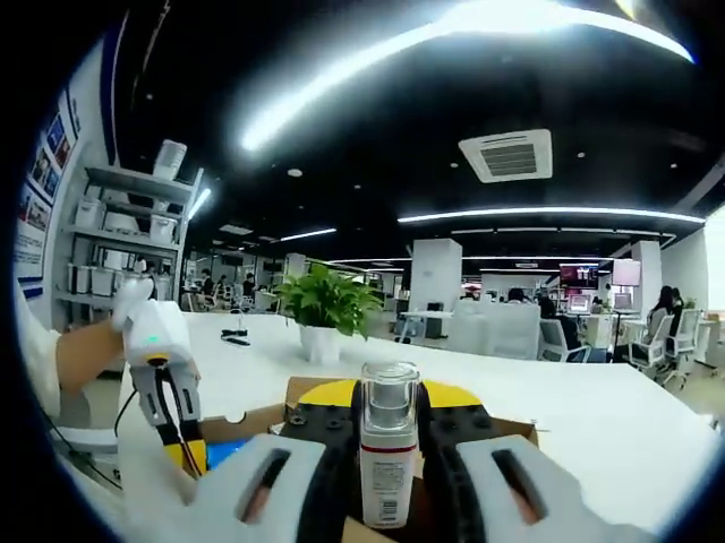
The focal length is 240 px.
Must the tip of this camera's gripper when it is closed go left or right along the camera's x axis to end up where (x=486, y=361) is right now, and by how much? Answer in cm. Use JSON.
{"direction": "right", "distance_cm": 40.9}

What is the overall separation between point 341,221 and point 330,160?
2.029 meters

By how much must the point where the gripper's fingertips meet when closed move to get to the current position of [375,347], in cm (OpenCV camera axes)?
(-4.3, 27.4, 93.4)

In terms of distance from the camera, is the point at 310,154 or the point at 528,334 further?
the point at 310,154

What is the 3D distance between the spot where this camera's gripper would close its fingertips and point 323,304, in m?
0.625

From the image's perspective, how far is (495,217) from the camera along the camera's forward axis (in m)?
3.911

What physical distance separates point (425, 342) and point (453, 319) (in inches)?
121.09

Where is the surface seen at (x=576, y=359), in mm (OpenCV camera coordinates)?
(1976, 849, 1730)

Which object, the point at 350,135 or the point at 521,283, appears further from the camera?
the point at 521,283

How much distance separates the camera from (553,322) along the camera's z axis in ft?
6.265

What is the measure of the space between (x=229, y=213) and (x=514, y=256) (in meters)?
6.155

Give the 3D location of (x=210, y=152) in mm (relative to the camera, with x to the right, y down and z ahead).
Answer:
(-2328, -1680, 2266)

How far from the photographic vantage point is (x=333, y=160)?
270.5cm

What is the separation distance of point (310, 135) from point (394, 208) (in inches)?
79.92

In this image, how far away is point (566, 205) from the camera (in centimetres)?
268.5

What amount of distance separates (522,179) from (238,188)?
4.264 m

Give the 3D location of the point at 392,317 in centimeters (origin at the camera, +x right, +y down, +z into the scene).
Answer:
(22.4, 90.8, 521.9)

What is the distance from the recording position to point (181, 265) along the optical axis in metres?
1.607

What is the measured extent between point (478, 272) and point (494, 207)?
176.0cm

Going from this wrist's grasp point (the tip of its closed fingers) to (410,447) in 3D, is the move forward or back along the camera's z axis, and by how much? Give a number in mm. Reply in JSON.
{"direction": "back", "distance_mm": 37}

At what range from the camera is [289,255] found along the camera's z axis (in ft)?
16.601

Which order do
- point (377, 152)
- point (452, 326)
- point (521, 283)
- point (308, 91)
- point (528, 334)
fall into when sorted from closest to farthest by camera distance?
point (528, 334)
point (452, 326)
point (308, 91)
point (377, 152)
point (521, 283)

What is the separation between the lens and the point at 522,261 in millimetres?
4486

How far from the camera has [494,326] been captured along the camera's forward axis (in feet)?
3.391

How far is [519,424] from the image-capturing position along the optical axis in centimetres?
23.2

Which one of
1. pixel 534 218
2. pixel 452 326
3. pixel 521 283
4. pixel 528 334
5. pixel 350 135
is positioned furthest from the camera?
pixel 521 283
